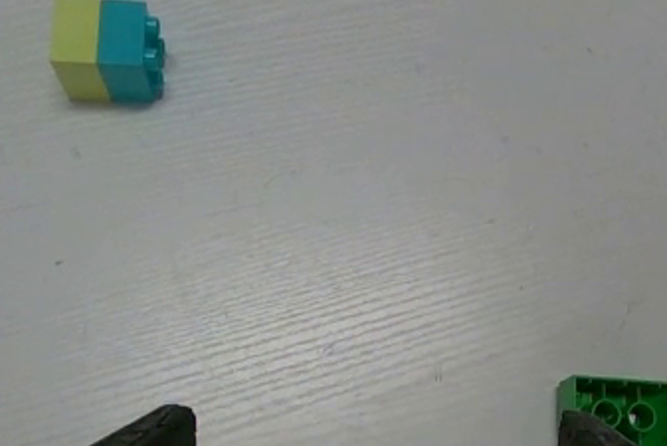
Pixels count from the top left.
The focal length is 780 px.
Question: Should a person facing the camera turn left to look at the green brick at (642, 409)?
Answer: Yes

Question: A person stands in front of the camera, facing it. Which of their hands, right or left, is nearer to the green brick at (642, 409)?
Answer: Left

